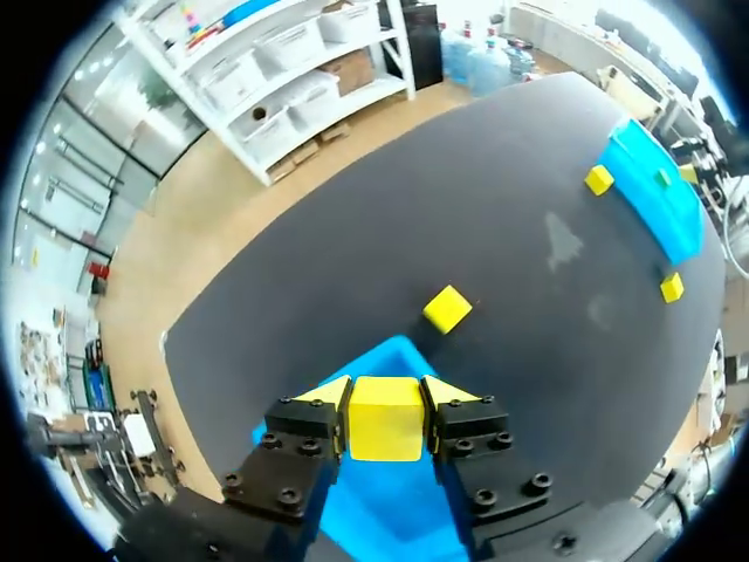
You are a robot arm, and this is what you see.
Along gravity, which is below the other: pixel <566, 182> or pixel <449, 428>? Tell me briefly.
Pixel <566, 182> is lower.
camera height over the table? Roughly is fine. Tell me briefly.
The camera is at 242 mm.
